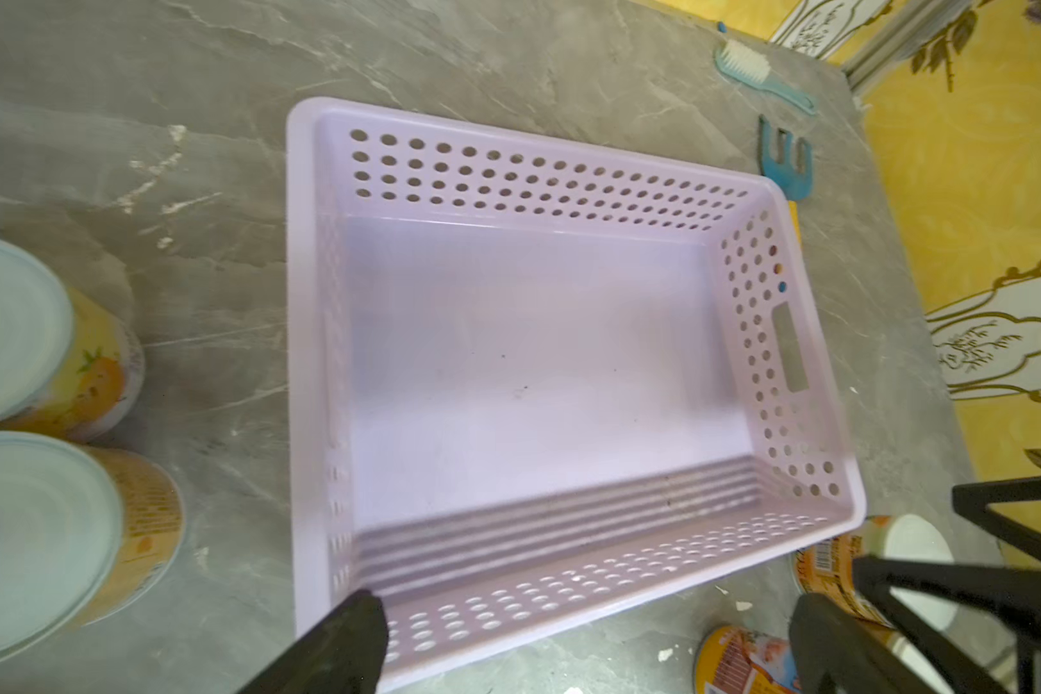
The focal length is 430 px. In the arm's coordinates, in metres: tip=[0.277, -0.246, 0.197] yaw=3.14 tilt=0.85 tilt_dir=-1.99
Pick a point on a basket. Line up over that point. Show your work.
Basket: at (572, 434)
Where the gripper would land: (451, 548)
Gap right in the image ≈ 0.080 m
Gap up in the image ≈ 0.070 m
Image right, in the arm's axes = (cos(yaw), sin(yaw)) = (cos(3.14), sin(3.14)) = (-1.000, 0.002)
Image up, in the arm's axes = (-sin(yaw), cos(yaw)) = (-0.002, -1.000)
Move = gap right × image right + gap up × image up = 0.080 × (-1.000, 0.002) + 0.070 × (-0.002, -1.000) = (-0.080, -0.070) m
New position = tip + move = (0.277, -0.246) + (-0.080, -0.070) = (0.197, -0.316) m
Distance to move = √((-0.080)² + (-0.070)²) = 0.106 m
Already lined up (within 0.02 m)? 0.106 ≥ 0.02, so no
